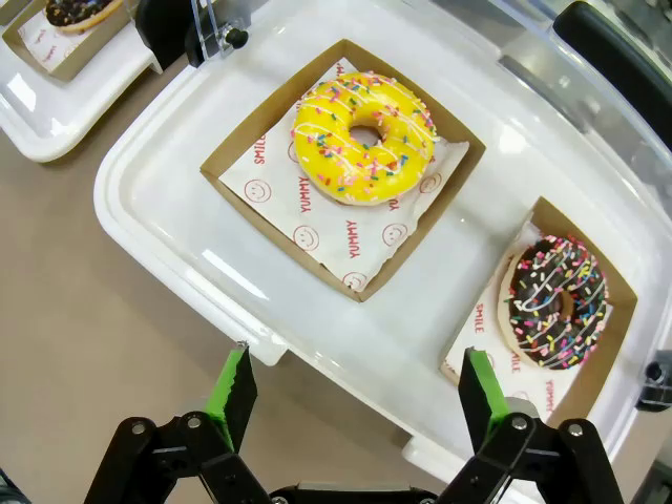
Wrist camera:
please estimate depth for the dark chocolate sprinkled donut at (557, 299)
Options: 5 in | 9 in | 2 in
9 in
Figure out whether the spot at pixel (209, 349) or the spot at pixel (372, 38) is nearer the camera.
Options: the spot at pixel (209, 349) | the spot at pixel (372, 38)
the spot at pixel (209, 349)
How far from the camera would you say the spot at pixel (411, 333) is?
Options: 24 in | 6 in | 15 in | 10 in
10 in
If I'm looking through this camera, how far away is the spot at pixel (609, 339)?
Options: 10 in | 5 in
10 in
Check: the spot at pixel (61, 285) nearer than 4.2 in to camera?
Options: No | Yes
No
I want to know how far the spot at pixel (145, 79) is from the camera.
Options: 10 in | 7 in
10 in
